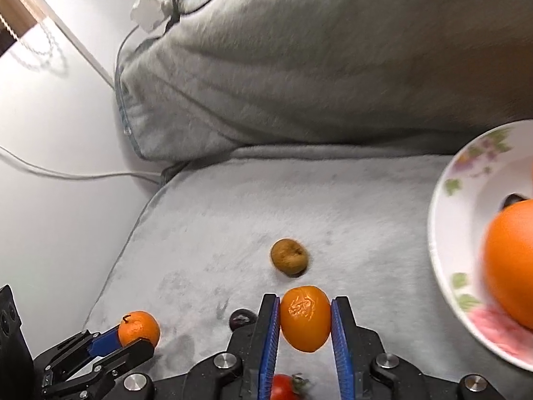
If both were identical tools, which would look smaller to this wrist camera, the brown fruit located at <287, 253> or the small orange located at <305, 308>?
=> The brown fruit
To set a sponge in the opposite half of the image from the part of the flowered plate located at <494, 166>, should the robot put it in the right or left half?
=> Left
After turning this image 90 degrees to the left, is the flowered plate located at <494, 166> in the bottom or top half?
=> Top
